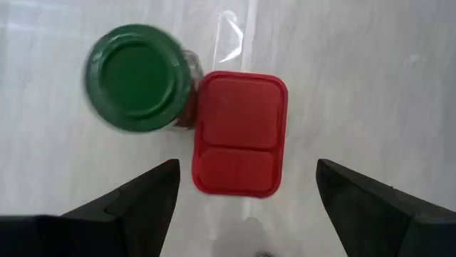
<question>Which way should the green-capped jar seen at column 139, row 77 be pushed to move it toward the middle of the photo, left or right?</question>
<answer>right</answer>
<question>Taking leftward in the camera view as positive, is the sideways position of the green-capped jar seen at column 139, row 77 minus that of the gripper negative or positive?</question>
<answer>positive</answer>
